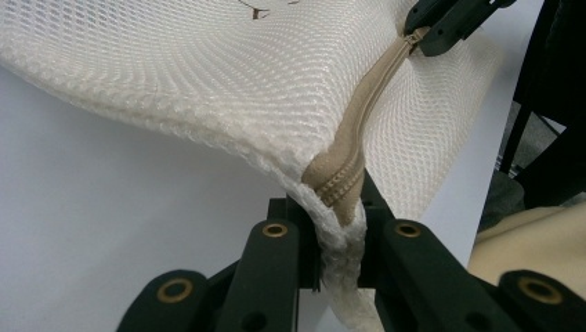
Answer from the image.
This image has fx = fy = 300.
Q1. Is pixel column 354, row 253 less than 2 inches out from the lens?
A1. nope

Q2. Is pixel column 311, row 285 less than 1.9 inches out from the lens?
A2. nope

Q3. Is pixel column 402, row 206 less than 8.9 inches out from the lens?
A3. yep

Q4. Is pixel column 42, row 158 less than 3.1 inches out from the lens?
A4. nope

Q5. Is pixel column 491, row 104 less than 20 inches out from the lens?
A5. yep

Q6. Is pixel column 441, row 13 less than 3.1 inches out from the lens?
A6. nope

